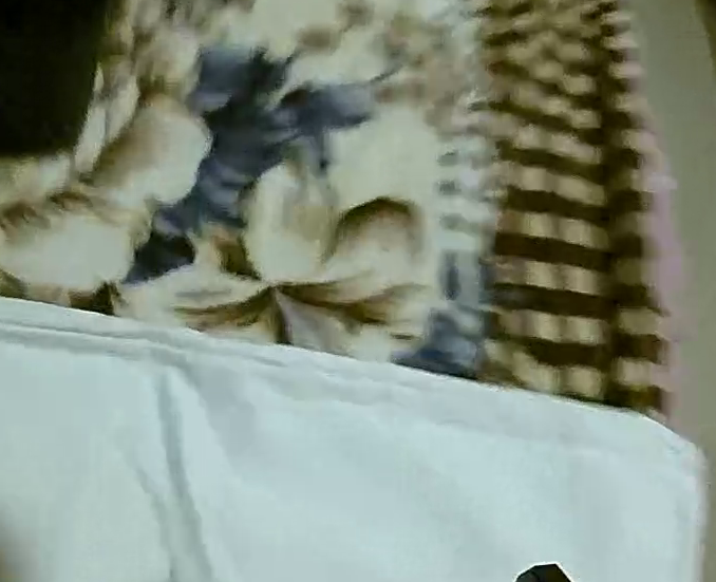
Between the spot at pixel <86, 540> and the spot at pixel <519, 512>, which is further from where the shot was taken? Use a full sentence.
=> Between the spot at pixel <519, 512> and the spot at pixel <86, 540>, the object deeper in the scene is the spot at pixel <519, 512>.
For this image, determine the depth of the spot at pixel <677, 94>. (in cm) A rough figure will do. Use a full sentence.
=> Measured from the camera, the spot at pixel <677, 94> is 105 centimetres away.
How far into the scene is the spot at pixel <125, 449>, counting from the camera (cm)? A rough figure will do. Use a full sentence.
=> The distance between the lens and the spot at pixel <125, 449> is 16 centimetres.
